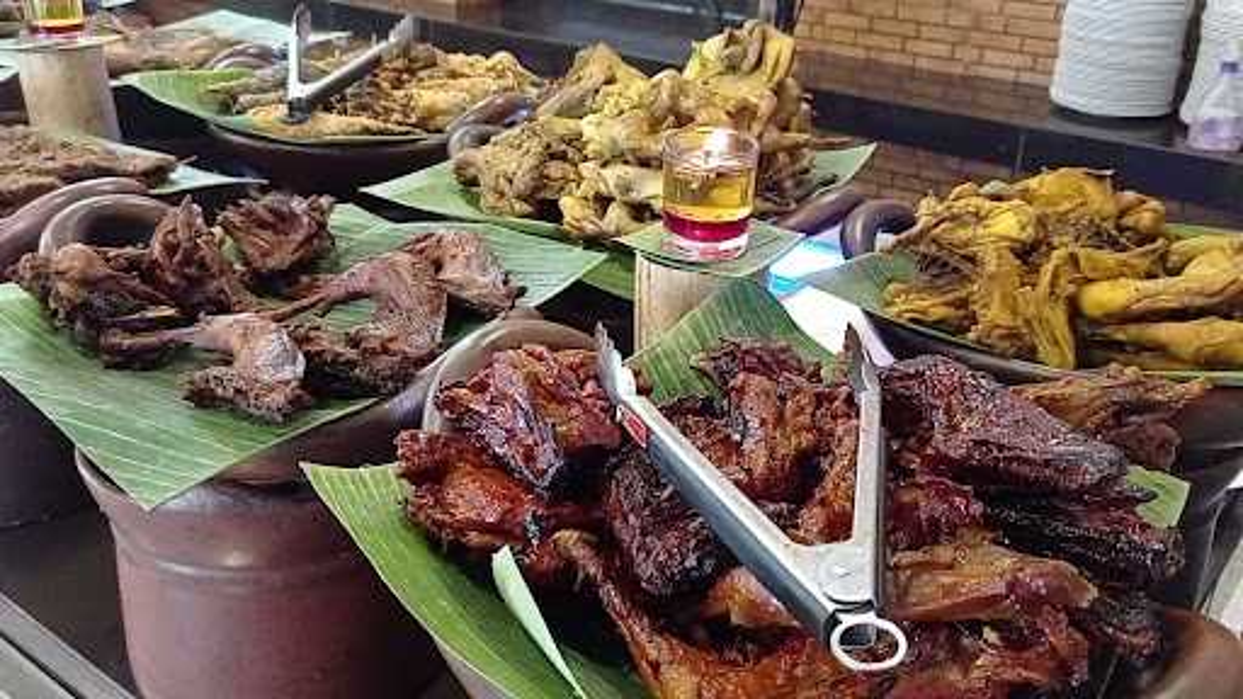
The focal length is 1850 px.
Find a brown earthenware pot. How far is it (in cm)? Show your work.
Position in the image: (302, 447)
Opposite edges: (74, 205), (384, 462)
Span in pixels = √((384 − 74)² + (462 − 205)²) = 403 px
Physical span ≈ 26.6 cm
Depth = focal length × physical span ÷ span in pixels = 1850 × 26.6 ÷ 403 = 122.1 cm
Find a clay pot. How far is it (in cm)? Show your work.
Position in the image: (328, 161)
Opposite edges: (212, 137), (440, 161)
Span in pixels = √((440 − 212)² + (161 − 137)²) = 229 px
Physical span ≈ 23.3 cm
Depth = focal length × physical span ÷ span in pixels = 1850 × 23.3 ÷ 229 = 188.2 cm
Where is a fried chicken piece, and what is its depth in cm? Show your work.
Position in the image: (928, 586)
Opposite edges: (705, 600), (1083, 581)
Span in pixels = √((1083 − 705)² + (600 − 581)²) = 378 px
Physical span ≈ 19.6 cm
Depth = focal length × physical span ÷ span in pixels = 1850 × 19.6 ÷ 378 = 95.9 cm
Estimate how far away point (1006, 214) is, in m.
1.473
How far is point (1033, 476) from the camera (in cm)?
103.8
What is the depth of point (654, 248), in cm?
132.4
